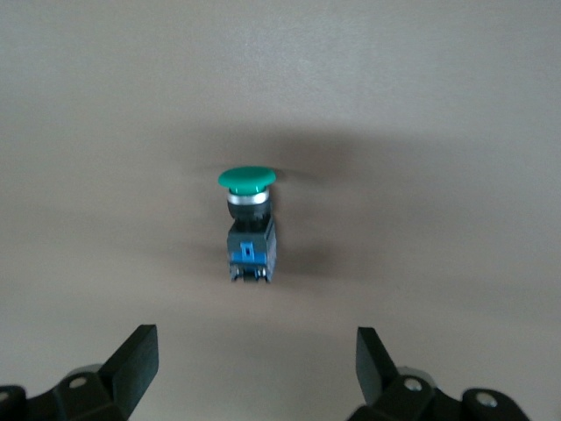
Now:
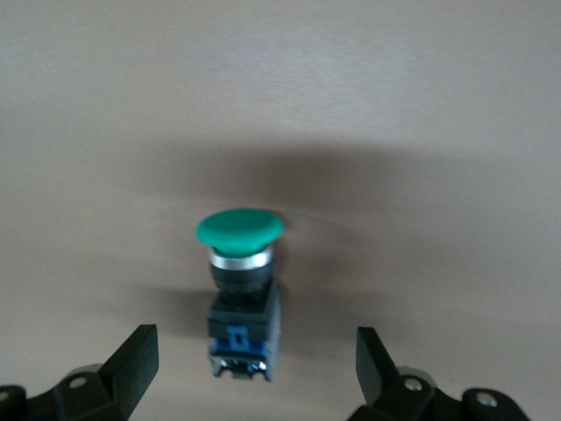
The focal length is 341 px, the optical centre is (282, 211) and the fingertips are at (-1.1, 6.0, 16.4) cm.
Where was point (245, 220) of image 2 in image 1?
[251, 171]
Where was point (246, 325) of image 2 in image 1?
[253, 241]
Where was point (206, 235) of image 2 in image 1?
[224, 181]
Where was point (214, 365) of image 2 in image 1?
[231, 272]
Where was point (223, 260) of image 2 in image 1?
[237, 198]
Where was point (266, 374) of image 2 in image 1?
[267, 279]
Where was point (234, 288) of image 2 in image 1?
[244, 217]
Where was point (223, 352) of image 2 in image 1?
[238, 262]
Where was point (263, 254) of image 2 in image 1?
[263, 194]
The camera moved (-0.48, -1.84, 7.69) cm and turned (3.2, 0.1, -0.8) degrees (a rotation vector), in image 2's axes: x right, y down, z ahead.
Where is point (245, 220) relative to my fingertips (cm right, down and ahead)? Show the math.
Same point in image 1: (251, 171)
Lens distortion: small
With the camera's turn undone = (251, 171) rotated by (-3.2, -0.1, 0.8) degrees = (251, 190)
Shift in y = 190 − 220 = -30 px
Pixels from centre = 190 − 211 = -21 px
Depth = (focal length × move down − pixels from centre × move ahead) / shift = (341 × (-1.84) − (-21) × 7.69) / (-30) = (-627.44 − (-161.49)) / (-30) = -465.95 / (-30) = 15.5 cm
Right of the camera = (x − centre x) × depth / focal length = (245 − 282) × 15.5 / 341 = -1.7 cm
Down from the camera = (y − centre y) × depth / focal length = (220 − 211) × 15.5 / 341 = 0.4 cm
Offset = (right, down, depth) − fingertips = (-1.7, 0.4, 15.5) − (-1.1, 6.0, 16.4) = (-0.6, -5.6, -0.9) cm
Would the fingertips close on that exact spot? no
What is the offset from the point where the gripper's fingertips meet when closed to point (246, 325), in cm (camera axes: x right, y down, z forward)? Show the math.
Same point in image 1: (253, 241)
Lens distortion: small
With the camera's turn undone = (253, 241) rotated by (-3.2, -0.1, 0.8) degrees = (252, 260)
Shift in y = 260 − 325 = -65 px
Pixels from centre = 260 − 211 = 49 px
Depth = (focal length × move down − pixels from centre × move ahead) / shift = (341 × (-1.84) − 49 × 7.69) / (-65) = (-627.44 − 376.81) / (-65) = -1004.25 / (-65) = 15.4 cm
Right of the camera = (x − centre x) × depth / focal length = (246 − 282) × 15.4 / 341 = -1.6 cm
Down from the camera = (y − centre y) × depth / focal length = (325 − 211) × 15.4 / 341 = 5.1 cm
Offset = (right, down, depth) − fingertips = (-1.6, 5.1, 15.4) − (-1.1, 6.0, 16.4) = (-0.5, -0.9, -1.0) cm
Would the fingertips close on that exact spot? yes
